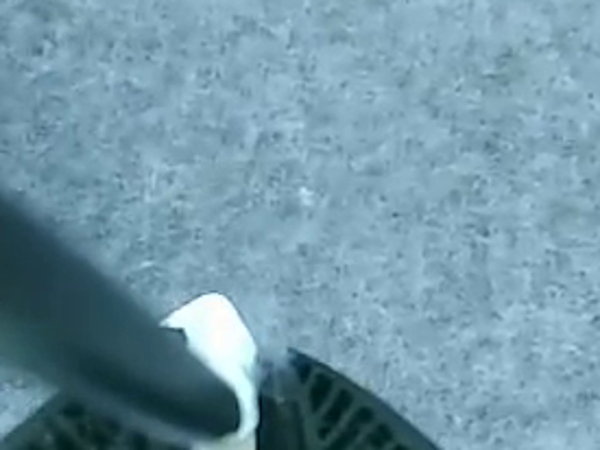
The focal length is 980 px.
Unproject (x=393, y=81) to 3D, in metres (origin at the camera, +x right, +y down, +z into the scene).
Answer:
(0.019, -0.029, 0.199)

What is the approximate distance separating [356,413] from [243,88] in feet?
0.320

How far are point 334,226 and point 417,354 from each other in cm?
3.1

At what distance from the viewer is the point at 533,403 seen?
20.0 cm

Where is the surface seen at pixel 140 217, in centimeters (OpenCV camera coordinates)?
(-3.2, -0.2, 19.7)

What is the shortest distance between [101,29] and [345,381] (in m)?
0.105

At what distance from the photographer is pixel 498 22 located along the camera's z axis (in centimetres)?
20.1

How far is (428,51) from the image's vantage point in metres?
0.200

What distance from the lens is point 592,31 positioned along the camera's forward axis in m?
0.201

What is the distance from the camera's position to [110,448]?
10.7 cm

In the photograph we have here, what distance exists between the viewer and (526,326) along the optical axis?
20.0cm

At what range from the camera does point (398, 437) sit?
11.1cm

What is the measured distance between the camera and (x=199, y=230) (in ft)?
0.647

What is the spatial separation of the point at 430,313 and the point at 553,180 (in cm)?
3.7

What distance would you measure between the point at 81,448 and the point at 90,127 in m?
0.103

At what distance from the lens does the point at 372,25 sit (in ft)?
0.655

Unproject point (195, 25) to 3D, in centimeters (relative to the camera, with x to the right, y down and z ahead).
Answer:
(-2.1, -4.1, 19.9)
